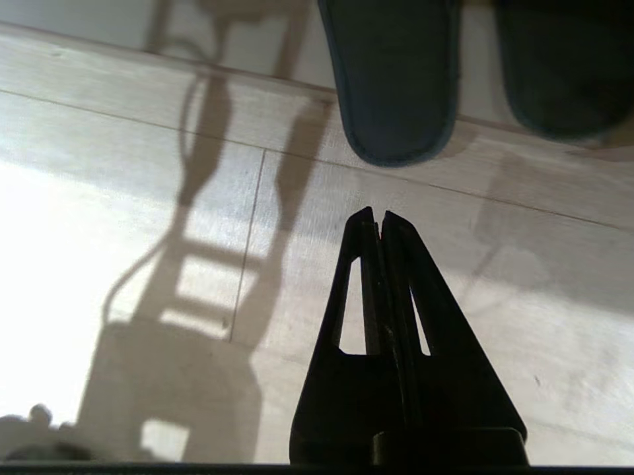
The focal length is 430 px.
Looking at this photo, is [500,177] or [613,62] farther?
[500,177]

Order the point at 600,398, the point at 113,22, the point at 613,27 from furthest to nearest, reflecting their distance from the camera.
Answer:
the point at 600,398 → the point at 113,22 → the point at 613,27

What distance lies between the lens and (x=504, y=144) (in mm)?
363

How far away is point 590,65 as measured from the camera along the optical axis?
9.85 inches

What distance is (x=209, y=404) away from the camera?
45.6 cm

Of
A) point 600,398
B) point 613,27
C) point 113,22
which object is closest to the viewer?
point 613,27

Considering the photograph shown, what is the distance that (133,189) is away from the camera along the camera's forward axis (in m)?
0.433

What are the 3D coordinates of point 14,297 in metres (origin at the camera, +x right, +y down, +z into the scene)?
(-0.326, 0.065, 0.477)

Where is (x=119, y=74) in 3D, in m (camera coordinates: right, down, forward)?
(-0.188, -0.156, 0.415)

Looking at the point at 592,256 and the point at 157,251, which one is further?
the point at 157,251

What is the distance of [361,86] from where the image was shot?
0.948 ft

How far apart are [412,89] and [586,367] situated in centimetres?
30.9

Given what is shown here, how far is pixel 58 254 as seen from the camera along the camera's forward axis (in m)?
0.459

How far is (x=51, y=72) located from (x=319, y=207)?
0.963 ft

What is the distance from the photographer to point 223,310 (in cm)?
43.7

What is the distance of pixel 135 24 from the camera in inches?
12.84

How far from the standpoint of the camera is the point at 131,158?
0.428 meters

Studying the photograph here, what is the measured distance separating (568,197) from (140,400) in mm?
476

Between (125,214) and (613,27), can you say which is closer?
(613,27)

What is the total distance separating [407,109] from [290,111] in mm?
142

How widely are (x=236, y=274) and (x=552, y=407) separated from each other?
0.334 m

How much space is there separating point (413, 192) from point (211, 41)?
8.14 inches

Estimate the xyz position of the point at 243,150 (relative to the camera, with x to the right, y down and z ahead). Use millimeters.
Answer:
(-69, -83, 407)
